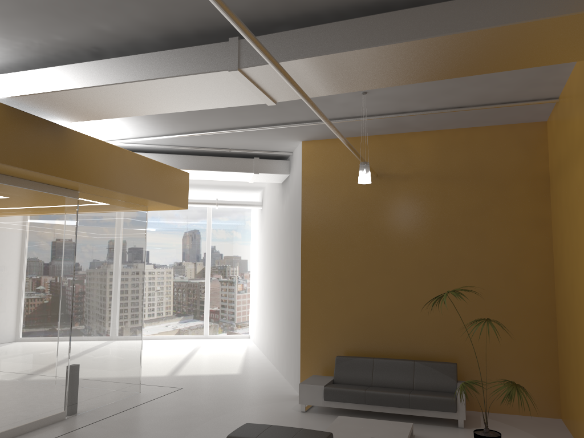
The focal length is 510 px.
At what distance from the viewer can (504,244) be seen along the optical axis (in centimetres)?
793

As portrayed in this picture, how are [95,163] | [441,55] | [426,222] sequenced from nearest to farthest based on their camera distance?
[441,55] → [95,163] → [426,222]

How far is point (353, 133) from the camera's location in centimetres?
869

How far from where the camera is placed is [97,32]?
16.9ft

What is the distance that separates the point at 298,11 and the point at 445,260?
4981 mm

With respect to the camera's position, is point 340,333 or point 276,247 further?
point 276,247

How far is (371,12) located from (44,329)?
5785 mm

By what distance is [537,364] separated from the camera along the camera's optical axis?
7602 millimetres

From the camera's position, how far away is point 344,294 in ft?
28.5

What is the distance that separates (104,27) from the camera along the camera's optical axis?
5.04m

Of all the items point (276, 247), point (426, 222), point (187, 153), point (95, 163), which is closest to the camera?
point (95, 163)

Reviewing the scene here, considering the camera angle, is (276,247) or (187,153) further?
(276,247)

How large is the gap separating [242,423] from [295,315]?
2.65m

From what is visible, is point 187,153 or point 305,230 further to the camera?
point 187,153

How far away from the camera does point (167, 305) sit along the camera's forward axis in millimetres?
16236

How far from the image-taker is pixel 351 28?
4489 millimetres

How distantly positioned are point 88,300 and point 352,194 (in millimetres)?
4622

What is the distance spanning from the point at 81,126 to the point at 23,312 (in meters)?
3.34

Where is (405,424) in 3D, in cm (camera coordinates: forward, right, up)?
(659, 148, -267)

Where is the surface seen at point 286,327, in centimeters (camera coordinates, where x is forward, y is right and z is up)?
(1018, -11, -218)

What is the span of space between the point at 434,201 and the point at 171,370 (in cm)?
658

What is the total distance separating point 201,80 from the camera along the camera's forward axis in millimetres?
5134

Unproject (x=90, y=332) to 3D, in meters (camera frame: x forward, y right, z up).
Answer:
(7.72, -3.07, -1.73)
